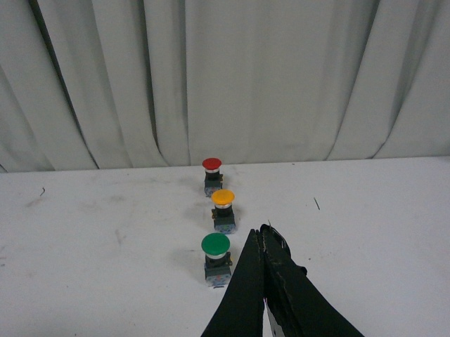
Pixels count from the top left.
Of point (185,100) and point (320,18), point (185,100) is lower.
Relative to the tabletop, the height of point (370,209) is 0 centimeters.
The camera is 36 centimeters above the tabletop.
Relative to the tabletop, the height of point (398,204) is 0 centimeters.
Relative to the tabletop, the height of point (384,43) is 27 centimeters.
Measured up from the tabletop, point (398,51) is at 26 centimeters.
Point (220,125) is 12 centimeters above the tabletop.
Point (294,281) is 29 centimeters above the tabletop.
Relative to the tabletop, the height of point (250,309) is 30 centimeters.
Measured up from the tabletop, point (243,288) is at 29 centimeters.
